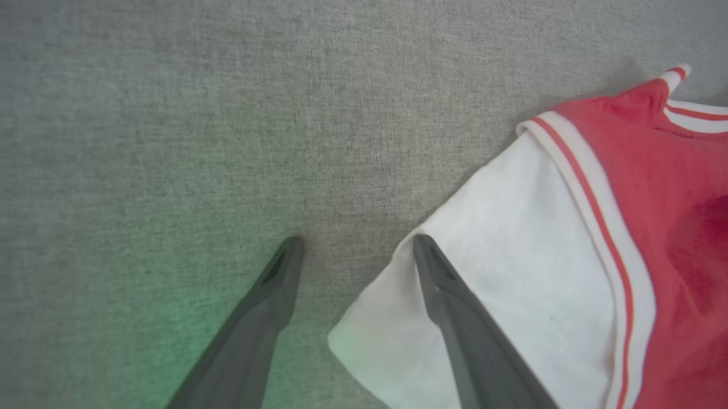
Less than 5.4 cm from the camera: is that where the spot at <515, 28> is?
no
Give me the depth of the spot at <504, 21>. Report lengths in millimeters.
113
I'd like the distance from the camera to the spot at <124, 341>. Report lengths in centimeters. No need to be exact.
8
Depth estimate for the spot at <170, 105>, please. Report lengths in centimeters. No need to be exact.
8
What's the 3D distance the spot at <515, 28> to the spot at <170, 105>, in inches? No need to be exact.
5
